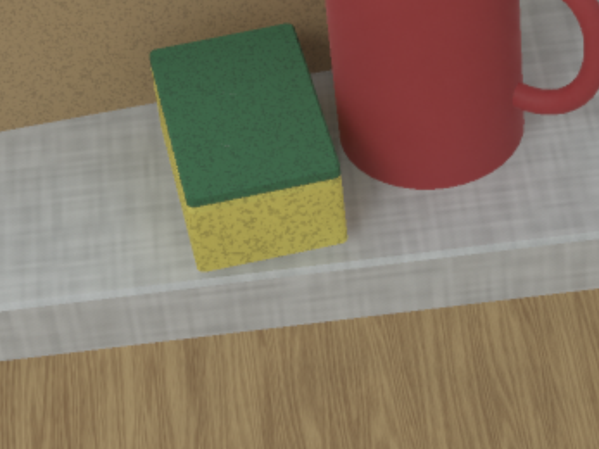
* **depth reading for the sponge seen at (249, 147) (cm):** 92
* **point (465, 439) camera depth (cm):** 204
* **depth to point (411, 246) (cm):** 94
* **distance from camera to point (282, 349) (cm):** 214
